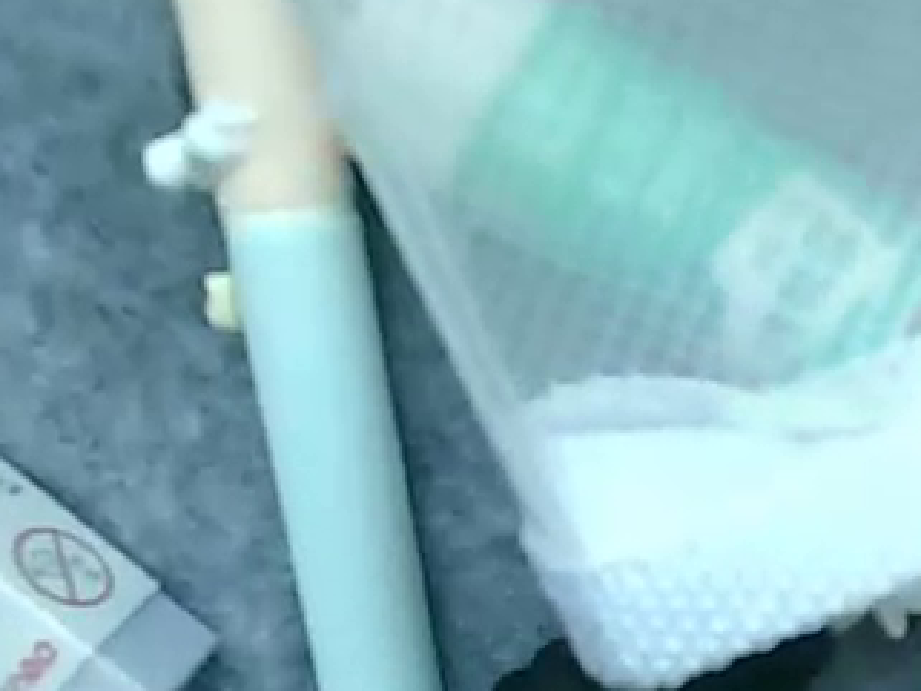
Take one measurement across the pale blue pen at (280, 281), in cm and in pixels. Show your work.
Actual size: about 1.5 cm
Edges: (211, 303), (364, 255)
Size in the image = sqrt((364 - 211)^2 + (303 - 255)^2) = 160 px
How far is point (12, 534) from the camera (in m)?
0.12
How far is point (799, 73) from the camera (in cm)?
11.1
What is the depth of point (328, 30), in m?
0.11
